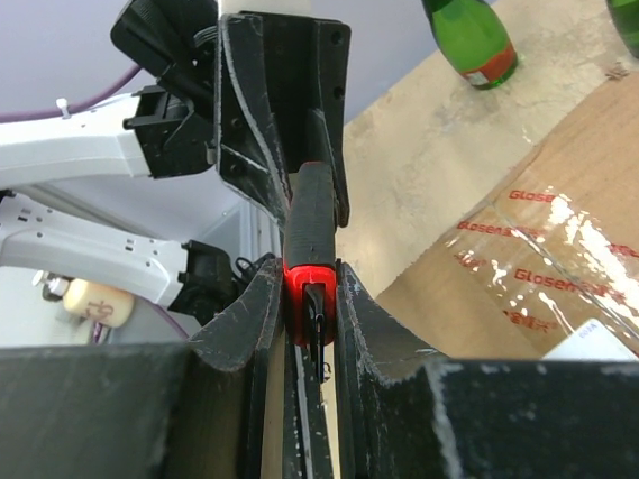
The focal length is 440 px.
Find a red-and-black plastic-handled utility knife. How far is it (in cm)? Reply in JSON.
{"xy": [310, 246], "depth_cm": 14.0}
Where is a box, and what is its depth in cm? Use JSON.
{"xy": [557, 257], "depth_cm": 18.4}
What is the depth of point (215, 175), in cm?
79.1
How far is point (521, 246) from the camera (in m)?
0.20
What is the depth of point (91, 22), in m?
0.57
